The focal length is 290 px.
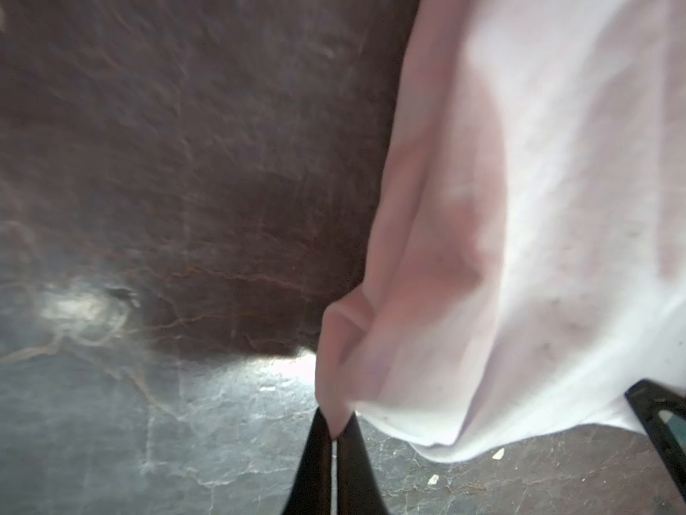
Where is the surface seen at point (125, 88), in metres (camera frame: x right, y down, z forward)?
(-0.053, -0.038, 0.068)

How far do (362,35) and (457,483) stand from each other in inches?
8.53

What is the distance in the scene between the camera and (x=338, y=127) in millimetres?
89

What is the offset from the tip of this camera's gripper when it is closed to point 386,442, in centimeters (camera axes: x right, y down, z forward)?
(2.5, 3.3, 4.7)

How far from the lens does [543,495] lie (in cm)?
22.4

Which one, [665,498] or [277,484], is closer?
[277,484]

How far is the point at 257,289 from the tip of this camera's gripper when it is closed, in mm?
47

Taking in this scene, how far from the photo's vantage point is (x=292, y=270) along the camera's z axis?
9.8 cm

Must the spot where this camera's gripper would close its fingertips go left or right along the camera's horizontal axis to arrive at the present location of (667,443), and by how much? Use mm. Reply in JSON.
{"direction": "right", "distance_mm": 200}

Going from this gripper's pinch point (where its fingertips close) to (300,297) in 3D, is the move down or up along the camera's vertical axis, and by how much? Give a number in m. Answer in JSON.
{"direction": "up", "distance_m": 0.037}

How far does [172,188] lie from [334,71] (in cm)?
5.6

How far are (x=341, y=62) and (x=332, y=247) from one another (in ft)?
0.172

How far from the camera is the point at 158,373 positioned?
0.092 meters

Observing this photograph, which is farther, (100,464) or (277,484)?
(277,484)

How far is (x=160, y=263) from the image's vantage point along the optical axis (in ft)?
0.270

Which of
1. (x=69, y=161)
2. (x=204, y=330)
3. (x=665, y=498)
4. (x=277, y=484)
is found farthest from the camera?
(x=665, y=498)

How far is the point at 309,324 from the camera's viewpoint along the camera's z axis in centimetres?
10.6

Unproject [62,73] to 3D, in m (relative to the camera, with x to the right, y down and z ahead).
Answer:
(-0.064, -0.039, 0.063)

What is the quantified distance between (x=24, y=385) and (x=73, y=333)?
20 millimetres

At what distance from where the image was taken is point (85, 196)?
72 mm

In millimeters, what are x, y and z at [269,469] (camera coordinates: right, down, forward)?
(-31, 83, 120)

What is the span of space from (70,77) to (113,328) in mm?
62

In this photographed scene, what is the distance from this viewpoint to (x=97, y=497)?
0.097 meters

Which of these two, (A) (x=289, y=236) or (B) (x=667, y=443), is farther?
(B) (x=667, y=443)

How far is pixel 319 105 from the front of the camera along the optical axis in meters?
0.085

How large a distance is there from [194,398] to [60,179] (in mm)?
73

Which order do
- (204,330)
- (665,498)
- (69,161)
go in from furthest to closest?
(665,498), (204,330), (69,161)
